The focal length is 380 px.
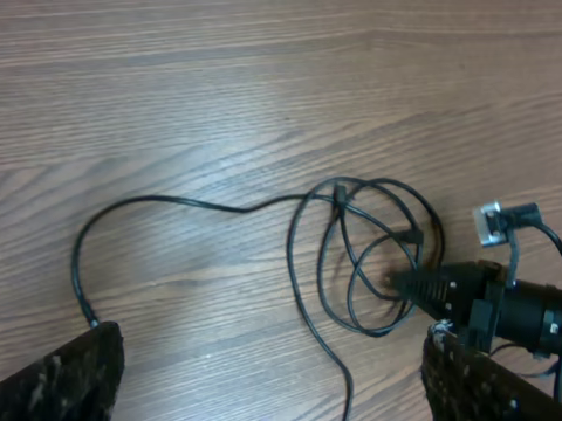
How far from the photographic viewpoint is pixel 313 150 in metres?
0.406

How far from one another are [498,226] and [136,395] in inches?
14.30

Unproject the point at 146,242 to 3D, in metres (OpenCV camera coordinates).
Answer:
(-0.125, 0.030, 0.353)

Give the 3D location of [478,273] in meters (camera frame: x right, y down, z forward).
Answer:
(0.181, 0.057, 0.348)

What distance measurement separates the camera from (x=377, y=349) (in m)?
0.422

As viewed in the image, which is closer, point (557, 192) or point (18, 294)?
point (18, 294)

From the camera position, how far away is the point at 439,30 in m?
0.460

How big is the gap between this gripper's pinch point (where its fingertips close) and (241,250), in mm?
287

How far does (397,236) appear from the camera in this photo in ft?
1.411

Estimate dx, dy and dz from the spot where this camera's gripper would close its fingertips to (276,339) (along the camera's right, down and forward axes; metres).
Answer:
(-0.003, 0.098, 0.293)

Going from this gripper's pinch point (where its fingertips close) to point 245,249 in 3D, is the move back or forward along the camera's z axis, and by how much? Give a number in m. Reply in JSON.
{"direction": "forward", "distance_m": 0.286}

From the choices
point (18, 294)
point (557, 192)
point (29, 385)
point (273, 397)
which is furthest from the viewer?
point (557, 192)

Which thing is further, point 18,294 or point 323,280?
point 323,280

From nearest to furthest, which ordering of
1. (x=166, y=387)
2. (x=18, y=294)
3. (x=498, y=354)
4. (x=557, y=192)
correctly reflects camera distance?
(x=18, y=294) → (x=166, y=387) → (x=498, y=354) → (x=557, y=192)

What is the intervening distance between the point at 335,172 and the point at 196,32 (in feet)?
0.657

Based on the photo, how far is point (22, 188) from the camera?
1.066ft

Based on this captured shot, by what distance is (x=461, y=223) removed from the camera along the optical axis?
1.512 ft

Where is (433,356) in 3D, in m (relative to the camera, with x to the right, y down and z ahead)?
(0.037, 0.035, 0.091)

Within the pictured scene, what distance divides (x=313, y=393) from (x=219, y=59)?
1.172ft

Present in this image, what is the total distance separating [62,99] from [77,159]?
5.5cm

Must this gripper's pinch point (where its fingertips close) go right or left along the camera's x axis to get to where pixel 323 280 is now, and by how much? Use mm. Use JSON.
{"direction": "right", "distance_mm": 47}

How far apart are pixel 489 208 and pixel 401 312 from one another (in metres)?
0.155

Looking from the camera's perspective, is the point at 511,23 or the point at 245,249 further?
the point at 511,23

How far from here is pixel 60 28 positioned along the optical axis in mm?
337

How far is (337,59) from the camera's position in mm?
418

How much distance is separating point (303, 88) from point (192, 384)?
31.9 cm

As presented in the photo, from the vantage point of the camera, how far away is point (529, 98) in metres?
0.500
